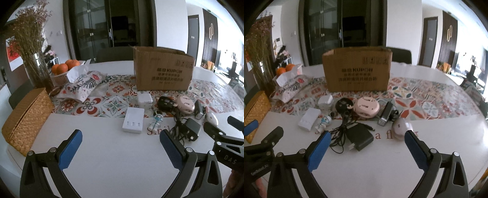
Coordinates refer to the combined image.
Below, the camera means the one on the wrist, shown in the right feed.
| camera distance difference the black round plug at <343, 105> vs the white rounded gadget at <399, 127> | 2.3 in |
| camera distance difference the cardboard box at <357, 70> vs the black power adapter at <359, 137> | 4.2 in |
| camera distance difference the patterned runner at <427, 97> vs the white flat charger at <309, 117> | 3.9 in |
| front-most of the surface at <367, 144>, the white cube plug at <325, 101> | the surface at <367, 144> |
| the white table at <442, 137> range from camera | 7.8 in |
